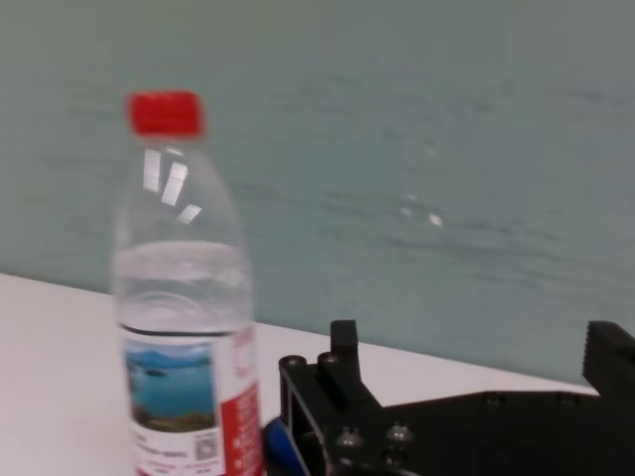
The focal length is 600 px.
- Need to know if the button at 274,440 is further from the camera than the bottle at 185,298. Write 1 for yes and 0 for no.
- 1
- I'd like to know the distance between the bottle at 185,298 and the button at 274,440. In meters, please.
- About 0.129 meters apart.
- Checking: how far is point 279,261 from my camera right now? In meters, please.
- Approximately 0.603 meters.
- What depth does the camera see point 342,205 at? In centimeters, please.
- I'd say 55.6 centimeters.
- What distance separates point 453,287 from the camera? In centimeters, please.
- Around 52.4 centimeters.
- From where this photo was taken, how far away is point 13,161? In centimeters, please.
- Close to 75.2 centimeters.
